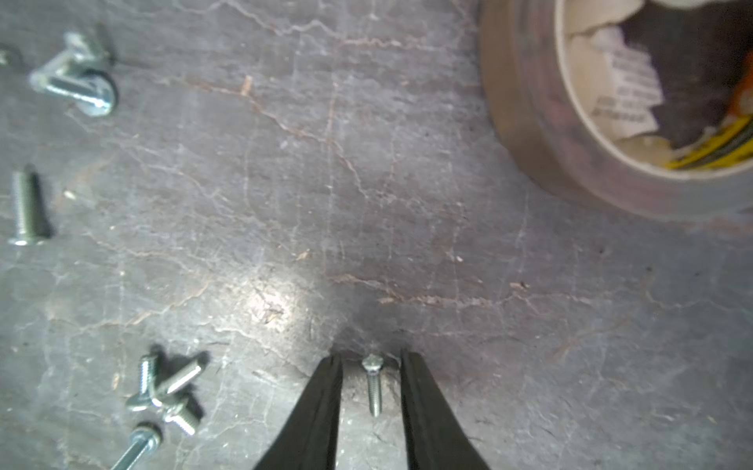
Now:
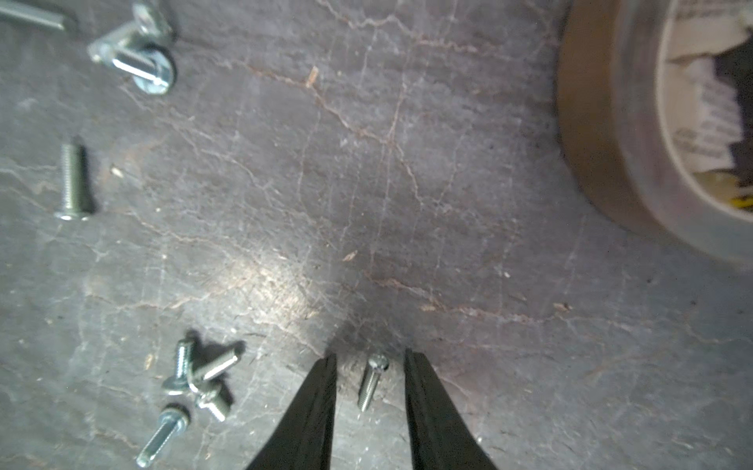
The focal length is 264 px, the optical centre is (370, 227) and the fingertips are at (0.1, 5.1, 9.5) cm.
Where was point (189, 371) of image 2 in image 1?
[152, 386]
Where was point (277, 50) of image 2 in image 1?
[210, 63]
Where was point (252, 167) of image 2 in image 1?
[199, 177]
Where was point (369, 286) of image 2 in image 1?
[324, 283]
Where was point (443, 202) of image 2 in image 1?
[387, 193]
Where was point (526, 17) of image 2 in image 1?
[443, 8]
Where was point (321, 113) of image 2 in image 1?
[258, 119]
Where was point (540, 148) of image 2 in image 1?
[474, 131]
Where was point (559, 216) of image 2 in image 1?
[503, 195]
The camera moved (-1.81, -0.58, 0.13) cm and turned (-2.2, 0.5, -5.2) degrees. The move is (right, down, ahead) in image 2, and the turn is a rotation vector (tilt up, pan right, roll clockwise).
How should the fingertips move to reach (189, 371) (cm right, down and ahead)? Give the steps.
Same point in image 1: (152, 386)
Lens distortion: small
Corrected for the turn = (152, 386) rotated by (2.2, -0.5, 5.2) degrees = (140, 354)
Parallax in x = 140 - 189 = -49 px
Pixels from centre = 140 - 370 = -230 px
Depth = (focal length * move right - pixels from centre * move ahead) / parallax = (264 * (-1.81) - (-230) * 0.13) / (-49) = (-477.84 - (-29.9)) / (-49) = -447.94 / (-49) = 9.1 cm
Right of the camera: about -6.3 cm
Down from the camera: about 4.7 cm
Offset = (right, down, depth) - fingertips = (-6.3, 4.7, 9.1) - (0.1, 5.1, 9.5) = (-6.4, -0.4, -0.4) cm
If I closed now, would that point be between the fingertips? no
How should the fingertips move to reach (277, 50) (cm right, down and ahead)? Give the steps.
Same point in image 1: (210, 63)
Lens distortion: small
Corrected for the turn = (210, 63) rotated by (2.2, -0.5, 5.2) degrees = (219, 33)
Parallax in x = 219 - 277 = -58 px
Pixels from centre = 219 - 370 = -151 px
Depth = (focal length * move right - pixels from centre * move ahead) / parallax = (264 * (-1.81) - (-151) * 0.13) / (-58) = (-477.84 - (-19.63)) / (-58) = -458.21 / (-58) = 7.9 cm
Right of the camera: about -2.8 cm
Down from the camera: about -4.9 cm
Offset = (right, down, depth) - fingertips = (-2.8, -4.9, 7.9) - (0.1, 5.1, 9.5) = (-2.9, -10.0, -1.6) cm
If I closed now, would that point be between the fingertips? no
